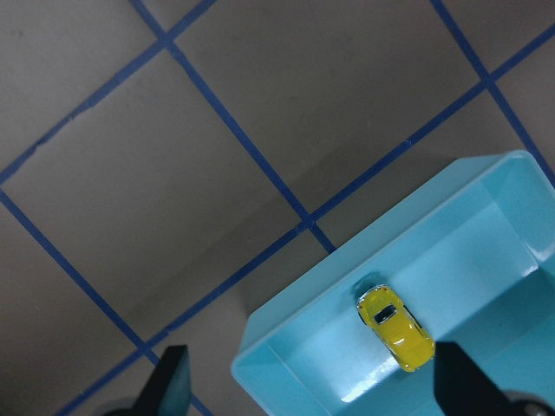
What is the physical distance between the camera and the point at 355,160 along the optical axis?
0.434 m

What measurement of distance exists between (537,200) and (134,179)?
1.326 ft

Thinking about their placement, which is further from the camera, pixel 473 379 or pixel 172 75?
pixel 172 75

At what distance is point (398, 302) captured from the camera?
437 millimetres

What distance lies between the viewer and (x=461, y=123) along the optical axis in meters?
0.431

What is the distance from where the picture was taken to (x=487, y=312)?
1.516 feet

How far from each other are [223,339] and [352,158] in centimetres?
25.3

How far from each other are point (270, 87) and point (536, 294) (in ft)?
1.244

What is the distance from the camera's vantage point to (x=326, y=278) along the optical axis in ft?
1.249

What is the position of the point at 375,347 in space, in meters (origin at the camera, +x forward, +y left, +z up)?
(0.466, -0.107, -0.165)

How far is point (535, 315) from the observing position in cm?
45.7

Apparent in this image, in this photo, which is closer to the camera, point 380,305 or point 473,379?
point 473,379

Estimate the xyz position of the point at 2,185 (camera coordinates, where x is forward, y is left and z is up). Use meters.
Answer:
(0.427, 0.301, 0.022)

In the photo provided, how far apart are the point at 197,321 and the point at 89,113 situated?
25.4cm

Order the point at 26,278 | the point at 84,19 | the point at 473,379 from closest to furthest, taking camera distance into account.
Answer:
the point at 473,379, the point at 84,19, the point at 26,278

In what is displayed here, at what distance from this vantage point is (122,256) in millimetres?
444

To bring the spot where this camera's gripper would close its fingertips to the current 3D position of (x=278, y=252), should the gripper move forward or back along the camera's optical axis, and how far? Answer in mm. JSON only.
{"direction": "forward", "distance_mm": 289}

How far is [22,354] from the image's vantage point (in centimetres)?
45.9

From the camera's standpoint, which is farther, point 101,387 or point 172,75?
point 101,387

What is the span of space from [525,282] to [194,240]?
0.378 meters

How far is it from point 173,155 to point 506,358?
1.418 ft

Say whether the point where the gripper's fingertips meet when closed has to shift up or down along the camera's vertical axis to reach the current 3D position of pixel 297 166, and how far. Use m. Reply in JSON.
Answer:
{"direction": "up", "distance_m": 0.102}

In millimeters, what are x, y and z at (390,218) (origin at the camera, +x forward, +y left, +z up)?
(407, -110, -14)

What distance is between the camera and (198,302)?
0.455 m

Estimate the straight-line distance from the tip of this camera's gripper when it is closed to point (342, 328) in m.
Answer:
0.318

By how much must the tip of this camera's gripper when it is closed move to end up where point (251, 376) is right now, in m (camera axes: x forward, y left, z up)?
(0.216, 0.041, -0.101)

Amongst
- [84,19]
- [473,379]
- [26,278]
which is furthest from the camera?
[26,278]
